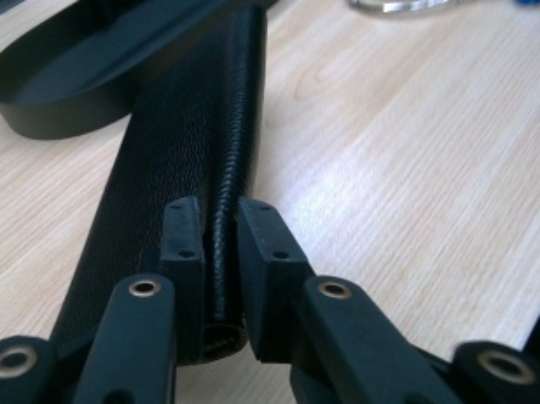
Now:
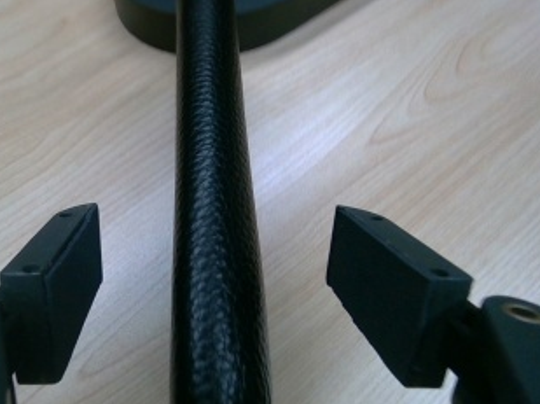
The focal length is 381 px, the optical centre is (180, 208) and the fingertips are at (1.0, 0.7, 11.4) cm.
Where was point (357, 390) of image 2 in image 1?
out of view
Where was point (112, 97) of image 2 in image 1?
out of view
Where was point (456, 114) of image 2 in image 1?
[297, 133]
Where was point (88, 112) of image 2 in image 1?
out of view
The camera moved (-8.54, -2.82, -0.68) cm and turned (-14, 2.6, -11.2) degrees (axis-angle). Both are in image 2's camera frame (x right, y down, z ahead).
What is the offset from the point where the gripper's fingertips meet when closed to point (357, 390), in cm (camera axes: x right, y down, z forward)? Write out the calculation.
Same point in image 1: out of view, so can't triangulate
Depth by eye ~ 15.1 cm
Right of the camera = (x - centre x) * depth / focal length = (357 - 180) * 15.1 / 381 = 7.0 cm
Down from the camera = (y - centre y) * depth / focal length = (390 - 208) * 15.1 / 381 = 7.2 cm
Offset = (right, down, depth) - fingertips = (7.0, 7.2, 15.1) - (1.0, 0.7, 11.4) = (6.0, 6.5, 3.7) cm
If I closed now, would that point be between the fingertips? no
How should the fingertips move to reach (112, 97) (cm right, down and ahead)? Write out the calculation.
Same point in image 1: out of view, so can't triangulate
Depth by eye ~ 24.2 cm
Right of the camera = (x - centre x) * depth / focal length = (112 - 180) * 24.2 / 381 = -4.3 cm
Down from the camera = (y - centre y) * depth / focal length = (97 - 208) * 24.2 / 381 = -7.1 cm
Offset = (right, down, depth) - fingertips = (-4.3, -7.1, 24.2) - (1.0, 0.7, 11.4) = (-5.3, -7.8, 12.8) cm
If I closed now, would that point be between the fingertips? no
